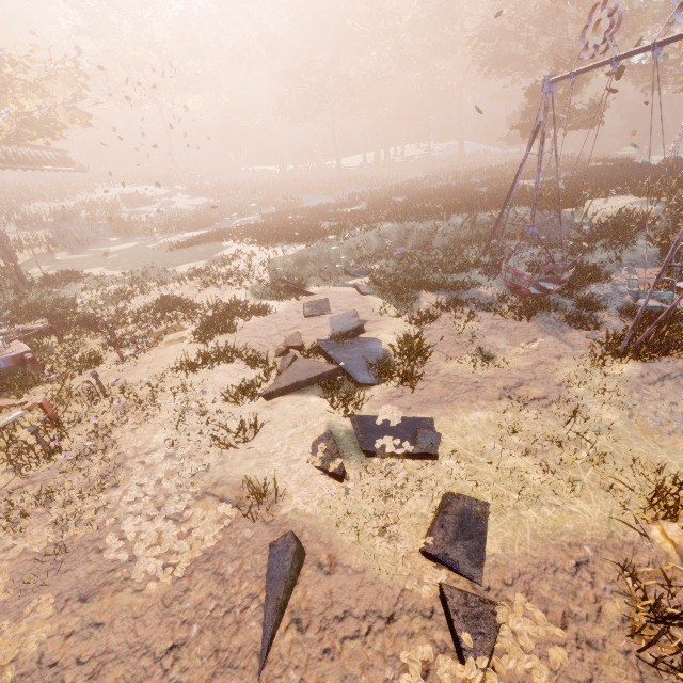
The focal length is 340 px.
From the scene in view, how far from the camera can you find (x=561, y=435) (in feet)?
19.8

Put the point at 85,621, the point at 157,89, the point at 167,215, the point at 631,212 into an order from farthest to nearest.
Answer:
1. the point at 157,89
2. the point at 167,215
3. the point at 631,212
4. the point at 85,621

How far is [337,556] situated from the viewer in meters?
4.70

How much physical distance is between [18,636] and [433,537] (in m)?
5.14

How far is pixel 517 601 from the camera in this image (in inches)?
155

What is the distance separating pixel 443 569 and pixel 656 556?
2385mm

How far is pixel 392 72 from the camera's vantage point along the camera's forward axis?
61.9 meters

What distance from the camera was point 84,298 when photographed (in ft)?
49.1

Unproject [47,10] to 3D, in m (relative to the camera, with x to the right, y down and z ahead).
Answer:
(-68.01, -76.65, 79.00)

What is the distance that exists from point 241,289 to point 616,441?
13379 millimetres

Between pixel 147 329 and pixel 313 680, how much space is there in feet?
36.6

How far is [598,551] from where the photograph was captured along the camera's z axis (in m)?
4.32

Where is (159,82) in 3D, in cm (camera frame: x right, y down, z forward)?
(-2431, -3458, 4562)

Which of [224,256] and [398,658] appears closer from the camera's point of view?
[398,658]

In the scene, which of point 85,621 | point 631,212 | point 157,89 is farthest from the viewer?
point 157,89

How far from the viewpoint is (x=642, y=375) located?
713 centimetres

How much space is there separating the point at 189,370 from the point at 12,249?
2684 cm

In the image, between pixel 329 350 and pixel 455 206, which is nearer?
pixel 329 350

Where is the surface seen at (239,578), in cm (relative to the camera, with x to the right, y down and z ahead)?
(-137, 320, 460)

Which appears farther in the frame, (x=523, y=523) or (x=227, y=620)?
(x=523, y=523)

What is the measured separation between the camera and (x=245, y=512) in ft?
18.0

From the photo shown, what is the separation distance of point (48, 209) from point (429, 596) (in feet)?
166

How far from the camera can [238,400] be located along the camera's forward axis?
26.6ft
